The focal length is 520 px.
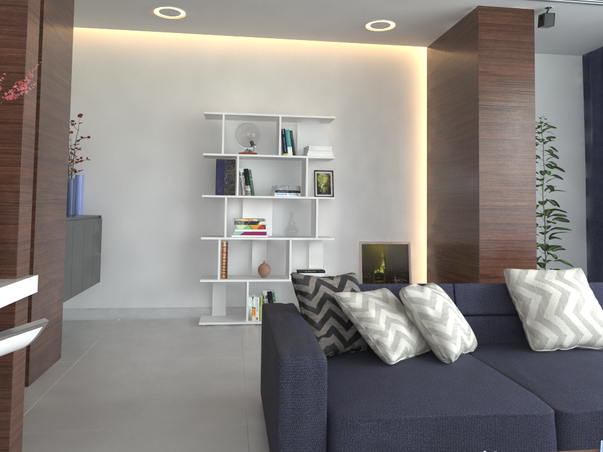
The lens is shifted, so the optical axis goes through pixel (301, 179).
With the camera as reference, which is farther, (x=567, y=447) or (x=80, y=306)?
(x=80, y=306)

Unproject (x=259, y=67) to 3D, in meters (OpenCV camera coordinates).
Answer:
(-0.39, -1.04, 4.86)

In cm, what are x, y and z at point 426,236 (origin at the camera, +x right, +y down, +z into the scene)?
(120, 55, 499)

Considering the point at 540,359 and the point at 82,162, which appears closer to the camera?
the point at 540,359

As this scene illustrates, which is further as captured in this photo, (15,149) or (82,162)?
(82,162)

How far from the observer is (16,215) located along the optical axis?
1.73 m

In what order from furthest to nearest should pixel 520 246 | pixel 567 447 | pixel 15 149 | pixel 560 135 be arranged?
pixel 560 135 > pixel 520 246 > pixel 567 447 > pixel 15 149

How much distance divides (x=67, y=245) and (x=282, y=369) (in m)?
2.41

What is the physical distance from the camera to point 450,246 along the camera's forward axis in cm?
433

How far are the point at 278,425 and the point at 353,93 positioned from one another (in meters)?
3.64

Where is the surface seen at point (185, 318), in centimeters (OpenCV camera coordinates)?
(-103, 124, 465)

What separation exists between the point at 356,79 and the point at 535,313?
2.96 metres

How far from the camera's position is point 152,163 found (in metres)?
4.69

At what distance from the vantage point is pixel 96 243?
4.41 meters

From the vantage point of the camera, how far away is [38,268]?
2.98 m

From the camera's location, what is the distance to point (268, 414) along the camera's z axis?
2.18 metres

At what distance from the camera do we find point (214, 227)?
4.73 metres

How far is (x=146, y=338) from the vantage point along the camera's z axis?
3938 millimetres

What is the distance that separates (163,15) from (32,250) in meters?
2.21

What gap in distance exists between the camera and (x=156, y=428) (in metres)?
2.35

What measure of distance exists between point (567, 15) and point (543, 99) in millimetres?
1152

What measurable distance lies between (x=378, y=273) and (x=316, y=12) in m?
2.42

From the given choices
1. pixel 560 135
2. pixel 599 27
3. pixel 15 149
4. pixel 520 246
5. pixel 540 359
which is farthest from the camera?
pixel 560 135
